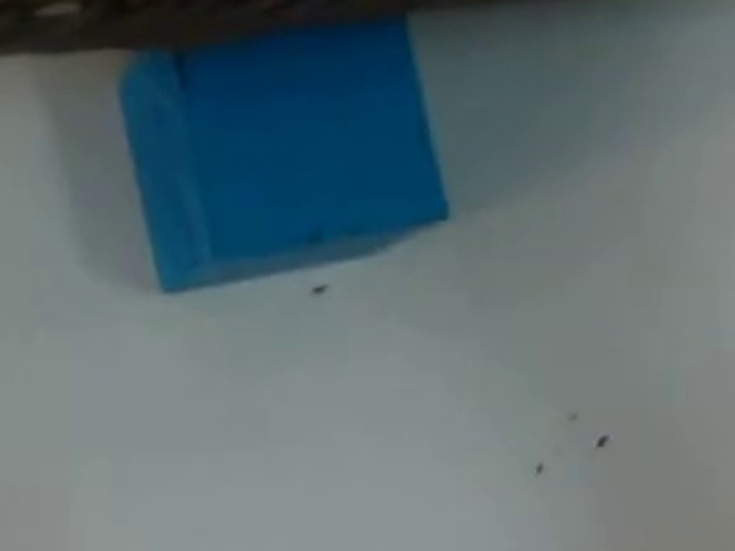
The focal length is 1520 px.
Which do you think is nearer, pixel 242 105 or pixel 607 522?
pixel 242 105

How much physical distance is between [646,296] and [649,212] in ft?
0.068

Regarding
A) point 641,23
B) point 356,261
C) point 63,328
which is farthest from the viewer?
point 641,23

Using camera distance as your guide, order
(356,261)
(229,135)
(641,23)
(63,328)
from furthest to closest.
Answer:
(641,23) → (356,261) → (63,328) → (229,135)

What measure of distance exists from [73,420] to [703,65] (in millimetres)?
179

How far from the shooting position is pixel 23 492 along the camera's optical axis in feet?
1.022

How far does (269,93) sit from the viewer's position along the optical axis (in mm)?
292

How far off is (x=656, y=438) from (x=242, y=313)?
0.104 metres

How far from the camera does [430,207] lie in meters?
0.299

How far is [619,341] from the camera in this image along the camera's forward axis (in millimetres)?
365

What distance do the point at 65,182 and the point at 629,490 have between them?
14.8cm

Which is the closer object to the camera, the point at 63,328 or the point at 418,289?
the point at 63,328

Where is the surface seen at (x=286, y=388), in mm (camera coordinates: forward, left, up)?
(335, 18, -25)

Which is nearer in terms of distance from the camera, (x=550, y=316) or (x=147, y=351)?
(x=147, y=351)

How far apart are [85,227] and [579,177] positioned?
0.120m

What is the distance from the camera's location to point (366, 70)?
0.300 m

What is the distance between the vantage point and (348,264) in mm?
345

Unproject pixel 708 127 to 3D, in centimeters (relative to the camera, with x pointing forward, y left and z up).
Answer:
(38.3, -8.3, 3.6)

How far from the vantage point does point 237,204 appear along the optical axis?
0.286 metres

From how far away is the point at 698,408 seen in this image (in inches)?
14.54

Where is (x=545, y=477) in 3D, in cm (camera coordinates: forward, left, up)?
(35.3, -4.1, -4.6)

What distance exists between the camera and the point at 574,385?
359 millimetres

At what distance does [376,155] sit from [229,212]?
32 mm
